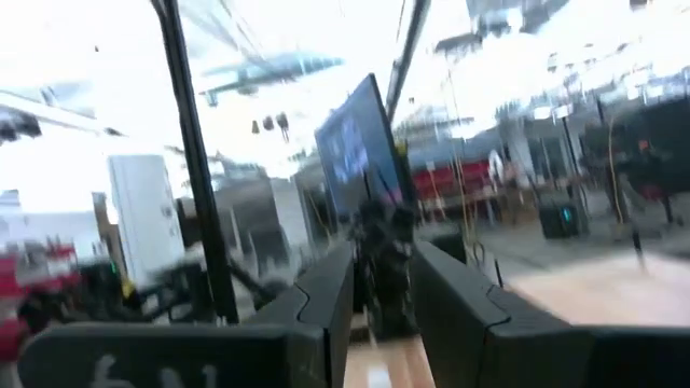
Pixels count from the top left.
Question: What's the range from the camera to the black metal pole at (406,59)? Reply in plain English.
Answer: 151.1 inches or so.

